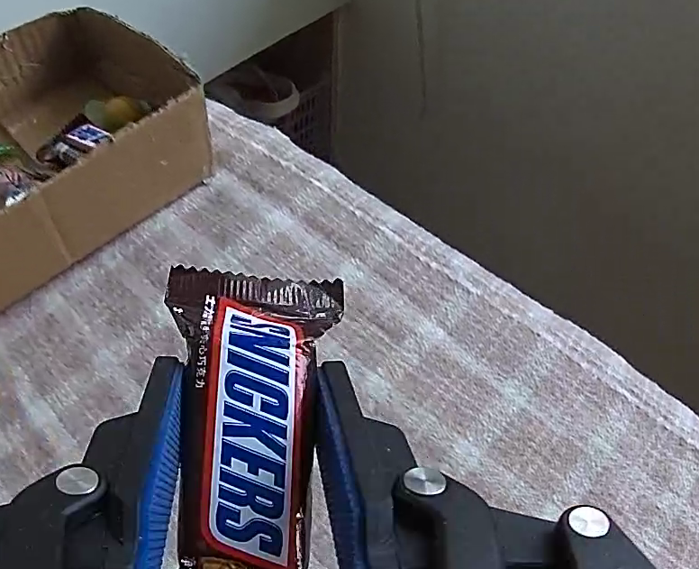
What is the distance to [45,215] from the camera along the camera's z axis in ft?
0.733

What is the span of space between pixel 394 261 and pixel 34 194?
0.175 metres

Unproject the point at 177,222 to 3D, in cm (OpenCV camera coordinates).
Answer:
(-9.2, -3.3, 28.7)

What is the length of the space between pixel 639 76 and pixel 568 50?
8.6 centimetres

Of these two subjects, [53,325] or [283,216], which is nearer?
[53,325]

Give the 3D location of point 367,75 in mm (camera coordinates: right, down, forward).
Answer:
(34, -300, 765)

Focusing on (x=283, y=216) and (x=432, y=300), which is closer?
(x=432, y=300)

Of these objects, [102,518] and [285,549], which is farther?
[285,549]

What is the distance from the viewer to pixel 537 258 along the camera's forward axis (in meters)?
0.758

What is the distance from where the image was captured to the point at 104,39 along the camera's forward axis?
1.058 feet

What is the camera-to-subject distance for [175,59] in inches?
10.66

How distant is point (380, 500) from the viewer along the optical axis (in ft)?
0.269

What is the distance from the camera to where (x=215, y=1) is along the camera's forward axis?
513 millimetres

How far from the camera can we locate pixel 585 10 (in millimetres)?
497

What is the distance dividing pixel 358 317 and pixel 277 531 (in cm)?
17.0

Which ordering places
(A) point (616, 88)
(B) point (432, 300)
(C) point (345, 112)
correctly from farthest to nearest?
(C) point (345, 112) → (A) point (616, 88) → (B) point (432, 300)

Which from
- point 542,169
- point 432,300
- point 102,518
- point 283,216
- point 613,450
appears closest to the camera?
point 102,518

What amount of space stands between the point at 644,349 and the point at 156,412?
0.770 metres

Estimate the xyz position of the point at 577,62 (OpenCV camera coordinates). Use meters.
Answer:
(0.262, -0.233, 0.542)

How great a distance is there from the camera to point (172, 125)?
255 mm

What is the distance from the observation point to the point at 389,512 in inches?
3.16

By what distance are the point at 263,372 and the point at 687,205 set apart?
2.008 feet

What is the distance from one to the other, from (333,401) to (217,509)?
0.030m
